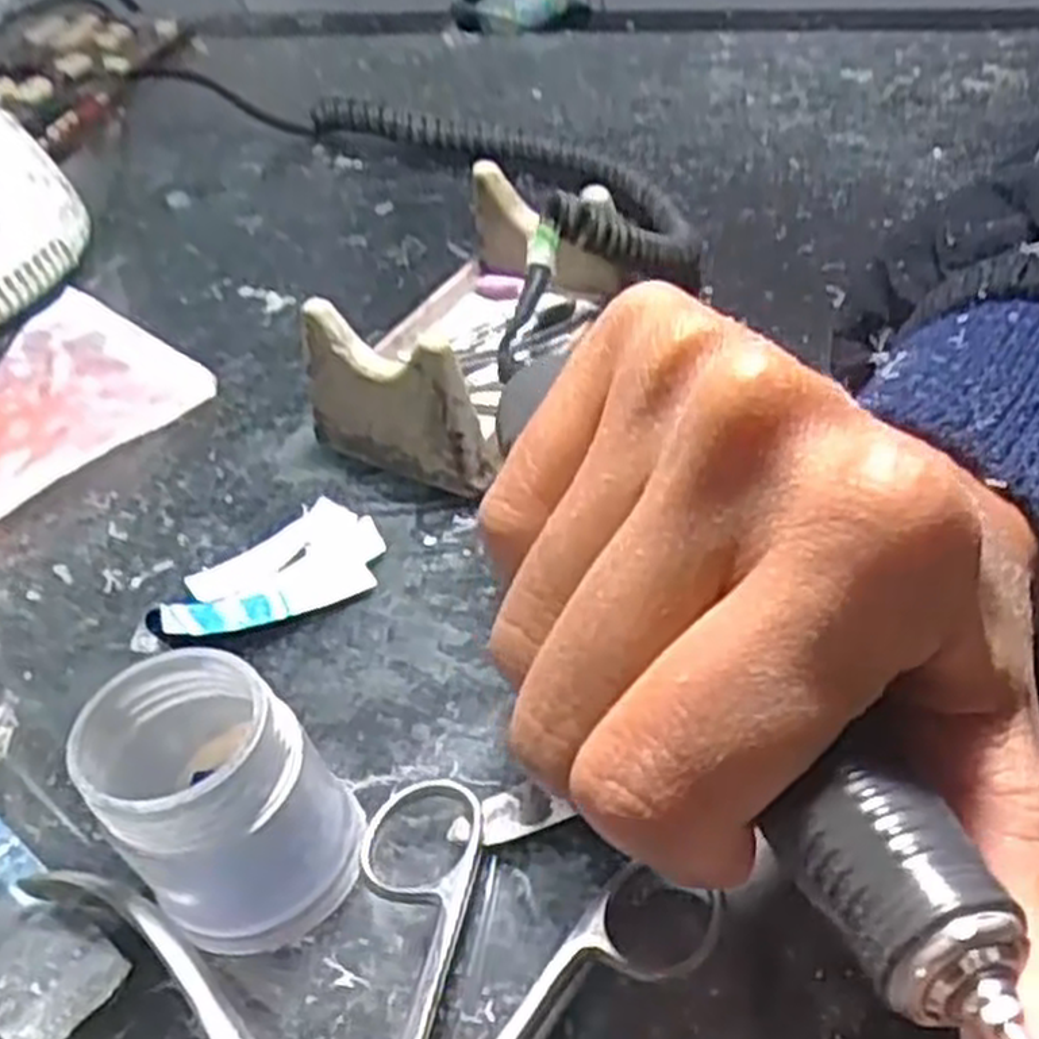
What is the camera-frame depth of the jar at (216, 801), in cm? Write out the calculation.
Edge pixels: (122, 670), (313, 929)
Actual size parallel to the image plane ≈ 6.4 cm
Size in the image = √((313 - 122)² + (929 - 670)²) = 322 px
Focal length ≈ 1070 px
Distance = focal length · actual size / size in the image = 1070 · 6.4 / 322 = 21.3 cm
